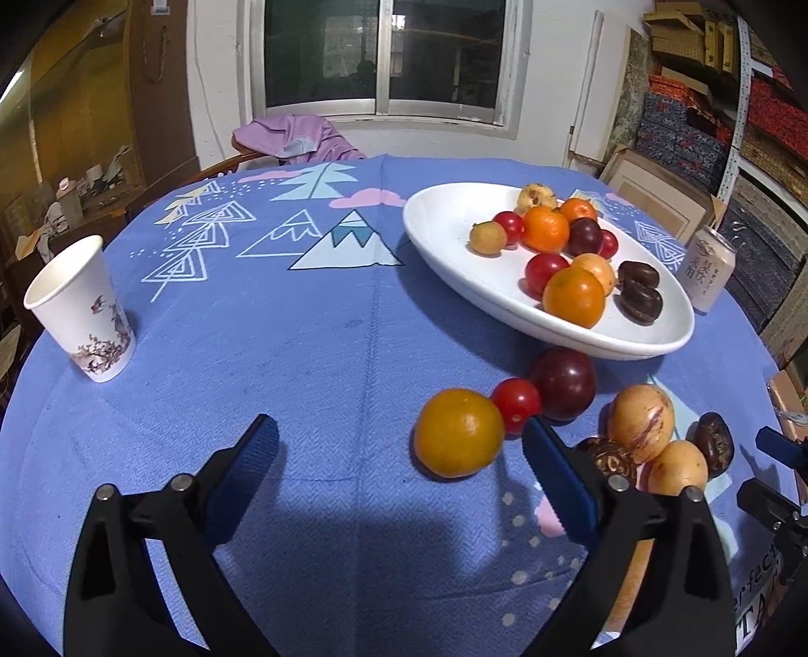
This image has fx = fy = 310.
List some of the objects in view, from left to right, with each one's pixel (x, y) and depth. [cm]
- purple cloth: [292, 139], 80.1 cm
- blue tablecloth: [301, 297], 20.9 cm
- white oval plate: [439, 220], 25.4 cm
- red cherry tomato: [512, 223], 23.1 cm
- red cherry tomato: [517, 400], 13.1 cm
- red cherry tomato: [542, 267], 18.1 cm
- dark purple plum: [564, 378], 13.5 cm
- dark purple plum: [586, 234], 23.2 cm
- red cherry tomato: [609, 247], 24.8 cm
- dark brown dried date: [609, 457], 10.9 cm
- dark brown dried date: [643, 273], 19.7 cm
- dark brown dried date: [643, 304], 17.7 cm

